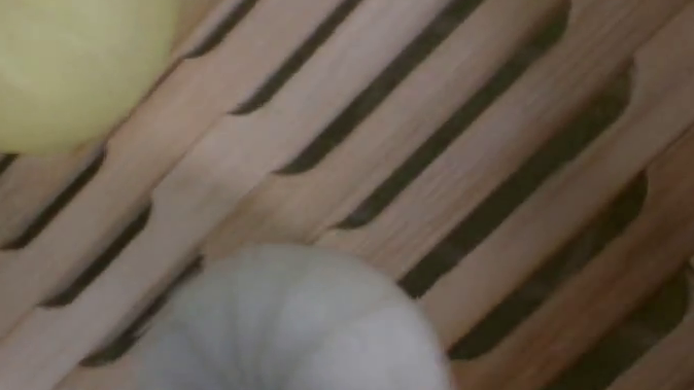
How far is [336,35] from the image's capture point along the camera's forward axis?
165 mm

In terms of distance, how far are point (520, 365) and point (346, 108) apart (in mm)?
53

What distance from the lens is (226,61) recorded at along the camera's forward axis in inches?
6.68

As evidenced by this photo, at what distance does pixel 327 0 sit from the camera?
166 mm

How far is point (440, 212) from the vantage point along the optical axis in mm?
155

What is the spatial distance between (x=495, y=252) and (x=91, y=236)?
2.93 inches

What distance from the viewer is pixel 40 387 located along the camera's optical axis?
6.64 inches

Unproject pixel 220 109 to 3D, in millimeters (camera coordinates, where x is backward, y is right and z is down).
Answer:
(-169, -23, -15)

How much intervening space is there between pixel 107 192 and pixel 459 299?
0.07 meters

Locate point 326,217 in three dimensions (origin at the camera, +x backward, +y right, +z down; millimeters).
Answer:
(-161, -3, 4)

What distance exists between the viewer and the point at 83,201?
173 millimetres

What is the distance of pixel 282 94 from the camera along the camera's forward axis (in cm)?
16.6

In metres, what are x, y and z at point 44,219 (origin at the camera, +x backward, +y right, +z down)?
(-0.175, -0.057, 0.005)

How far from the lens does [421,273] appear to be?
0.16m

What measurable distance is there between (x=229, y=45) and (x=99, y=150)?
3.2cm

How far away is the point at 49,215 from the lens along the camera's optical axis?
0.17m
